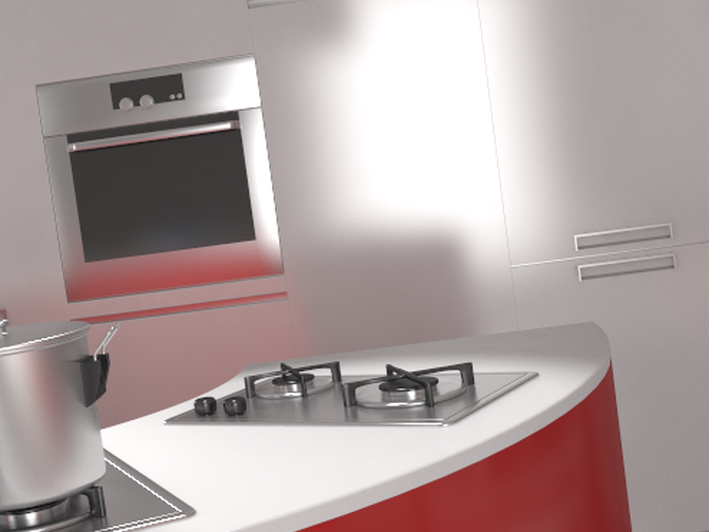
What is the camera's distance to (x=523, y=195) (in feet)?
11.2

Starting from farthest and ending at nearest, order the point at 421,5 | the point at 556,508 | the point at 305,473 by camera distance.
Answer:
the point at 421,5 > the point at 556,508 > the point at 305,473

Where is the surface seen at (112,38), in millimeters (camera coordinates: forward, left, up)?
(3361, 649, 611)

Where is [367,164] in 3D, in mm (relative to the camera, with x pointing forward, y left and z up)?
(3395, -33, 271)

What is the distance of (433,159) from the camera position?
11.1ft

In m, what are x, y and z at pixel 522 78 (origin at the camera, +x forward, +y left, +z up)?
(3.38, -0.44, 0.49)

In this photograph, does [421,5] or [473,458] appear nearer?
[473,458]

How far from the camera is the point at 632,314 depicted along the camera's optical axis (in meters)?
3.44

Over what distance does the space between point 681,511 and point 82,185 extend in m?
1.83

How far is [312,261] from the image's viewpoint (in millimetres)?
3418

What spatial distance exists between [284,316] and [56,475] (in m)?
2.17

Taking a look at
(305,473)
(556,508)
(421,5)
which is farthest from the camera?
(421,5)

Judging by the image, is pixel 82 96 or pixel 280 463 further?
pixel 82 96

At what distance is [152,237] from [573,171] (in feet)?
3.72

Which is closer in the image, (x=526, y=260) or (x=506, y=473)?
(x=506, y=473)

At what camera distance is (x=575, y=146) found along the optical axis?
11.1 feet

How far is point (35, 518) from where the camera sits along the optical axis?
1.31m

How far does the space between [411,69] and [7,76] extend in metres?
1.09

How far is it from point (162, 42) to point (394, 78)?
63cm

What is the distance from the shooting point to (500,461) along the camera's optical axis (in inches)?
58.9

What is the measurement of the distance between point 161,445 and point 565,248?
1962mm

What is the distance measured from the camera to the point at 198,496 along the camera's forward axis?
4.50 feet

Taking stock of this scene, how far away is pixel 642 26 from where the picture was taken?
11.1 feet
